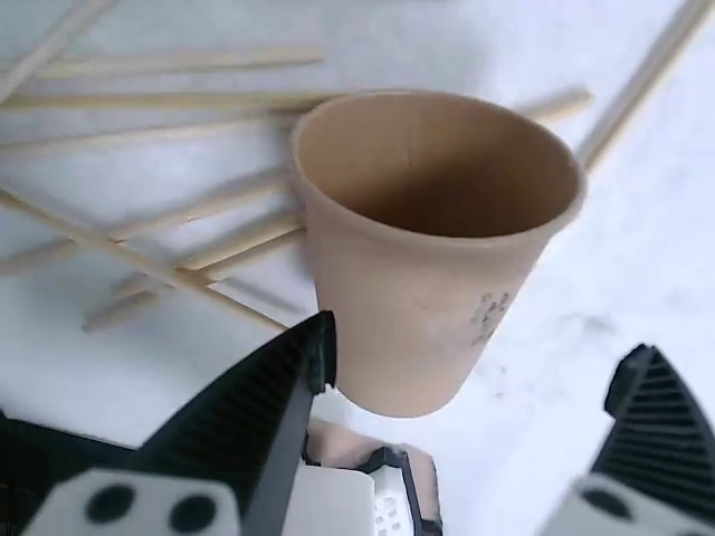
Which has the larger distance to the camera, point x=111, y=93 or point x=486, y=448?
a) point x=486, y=448 b) point x=111, y=93
a
Between point x=389, y=442 and point x=634, y=104, what's closest to the camera?
a) point x=389, y=442 b) point x=634, y=104
b
how far is it point x=594, y=198 to point x=389, y=442
a) 14.8cm b) 29.3cm c) 58.2cm
a
how far is point x=634, y=104 from point x=342, y=468 in real life
a) 20.3cm b) 36.2cm c) 64.5cm
a
